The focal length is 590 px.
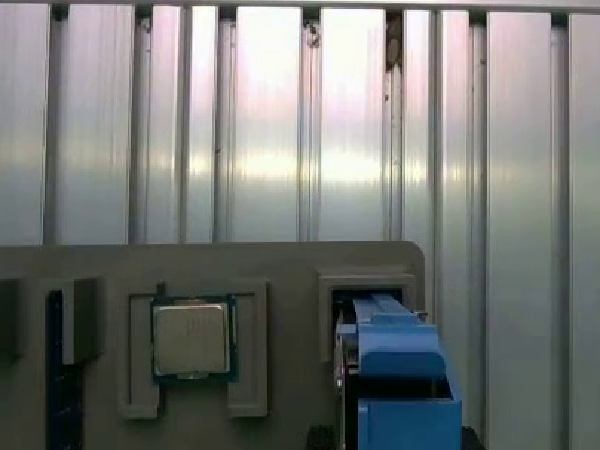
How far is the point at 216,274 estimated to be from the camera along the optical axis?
0.27m

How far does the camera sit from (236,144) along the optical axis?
0.930 ft

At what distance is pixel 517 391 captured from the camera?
26.9 cm

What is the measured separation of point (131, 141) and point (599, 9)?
0.23 m

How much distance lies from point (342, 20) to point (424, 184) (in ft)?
0.29

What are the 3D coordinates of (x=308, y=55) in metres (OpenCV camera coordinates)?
(0.004, -0.082, 0.285)

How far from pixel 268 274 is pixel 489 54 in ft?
0.49

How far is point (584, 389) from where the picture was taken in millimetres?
267

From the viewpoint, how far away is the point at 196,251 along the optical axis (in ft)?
0.89

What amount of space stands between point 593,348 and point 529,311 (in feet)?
0.12

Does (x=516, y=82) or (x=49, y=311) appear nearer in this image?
(x=49, y=311)

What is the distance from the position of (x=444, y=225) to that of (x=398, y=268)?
3.2 centimetres

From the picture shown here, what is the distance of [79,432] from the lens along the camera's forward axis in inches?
10.69

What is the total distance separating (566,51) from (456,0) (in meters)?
0.06

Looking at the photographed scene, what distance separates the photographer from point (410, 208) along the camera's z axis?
27.6 centimetres

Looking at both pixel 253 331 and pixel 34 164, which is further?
pixel 34 164

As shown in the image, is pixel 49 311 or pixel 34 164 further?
pixel 34 164

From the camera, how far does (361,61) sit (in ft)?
0.92

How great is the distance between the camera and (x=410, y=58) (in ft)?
0.92

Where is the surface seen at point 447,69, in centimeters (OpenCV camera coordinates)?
(7.1, -7.5, 27.8)

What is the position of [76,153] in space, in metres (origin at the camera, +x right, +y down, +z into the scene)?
(-0.105, -0.034, 0.287)
